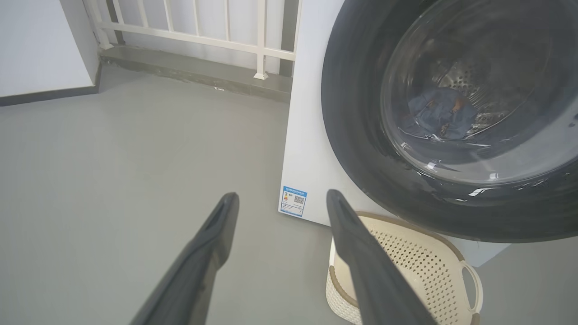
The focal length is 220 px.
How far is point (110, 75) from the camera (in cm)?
128.1
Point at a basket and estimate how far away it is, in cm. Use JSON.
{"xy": [406, 266], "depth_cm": 53.0}
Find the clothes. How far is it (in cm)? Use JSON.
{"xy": [440, 112], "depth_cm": 47.0}
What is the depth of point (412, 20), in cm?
30.5
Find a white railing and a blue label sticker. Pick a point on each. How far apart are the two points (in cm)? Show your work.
White railing: at (261, 35), depth ≈ 99.0 cm
Blue label sticker: at (293, 200), depth ≈ 58.0 cm
Difference across the image ≈ 68.4 cm
Depth difference = 99.0 - 58.0 = 41.0 cm
Distance = √(difference across the image² + depth difference²) = √(68.4² + 41.0²) = 79.7 cm
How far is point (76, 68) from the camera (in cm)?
98.2
